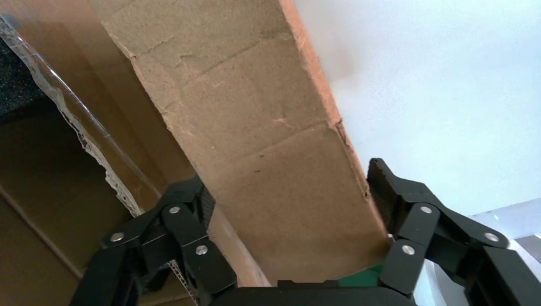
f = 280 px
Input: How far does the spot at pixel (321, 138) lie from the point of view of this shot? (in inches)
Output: 4.3 inches.
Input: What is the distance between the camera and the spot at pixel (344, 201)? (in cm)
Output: 11.7 centimetres.
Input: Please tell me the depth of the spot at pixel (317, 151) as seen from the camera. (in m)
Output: 0.111 metres.
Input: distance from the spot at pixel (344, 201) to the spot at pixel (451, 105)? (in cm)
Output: 29.6 centimetres.
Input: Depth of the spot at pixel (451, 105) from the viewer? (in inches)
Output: 13.1 inches.
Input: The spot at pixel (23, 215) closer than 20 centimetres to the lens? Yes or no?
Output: No.
